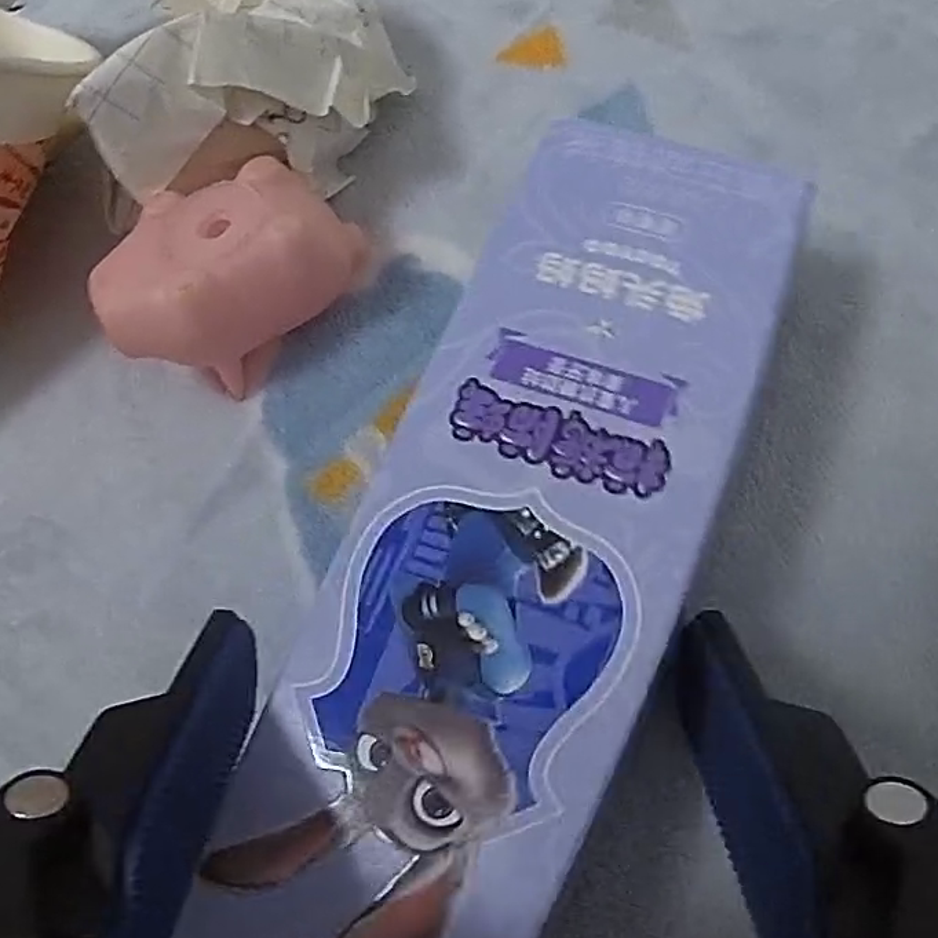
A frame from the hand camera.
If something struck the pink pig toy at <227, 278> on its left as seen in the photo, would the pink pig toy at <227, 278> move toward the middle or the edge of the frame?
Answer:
the middle
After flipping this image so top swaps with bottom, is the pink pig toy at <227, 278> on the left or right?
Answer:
left
